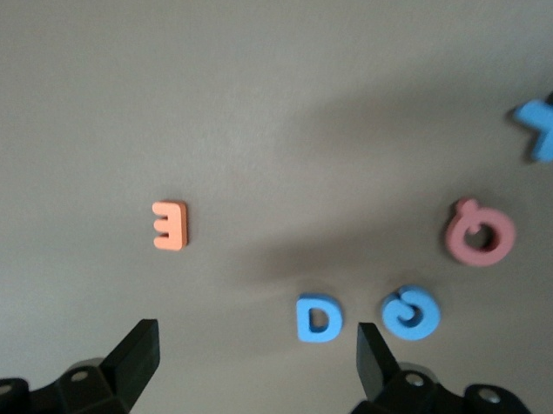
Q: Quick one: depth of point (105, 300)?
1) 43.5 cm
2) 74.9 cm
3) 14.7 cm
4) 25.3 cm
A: 4
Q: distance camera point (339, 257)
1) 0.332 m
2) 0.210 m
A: 2
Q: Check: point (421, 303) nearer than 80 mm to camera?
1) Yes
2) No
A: 2
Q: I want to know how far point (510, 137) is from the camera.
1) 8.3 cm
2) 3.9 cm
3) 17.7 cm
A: 3
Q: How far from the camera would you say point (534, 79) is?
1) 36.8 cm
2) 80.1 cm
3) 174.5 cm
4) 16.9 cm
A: 4
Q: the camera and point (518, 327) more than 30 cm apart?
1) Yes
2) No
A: 2
